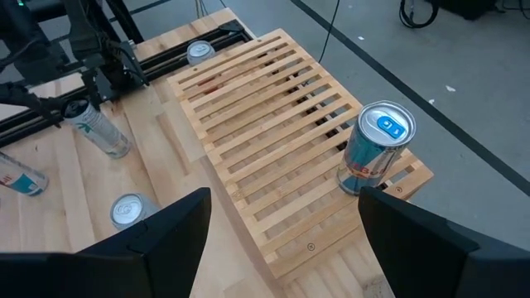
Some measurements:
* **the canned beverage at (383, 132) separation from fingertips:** 176 millimeters.
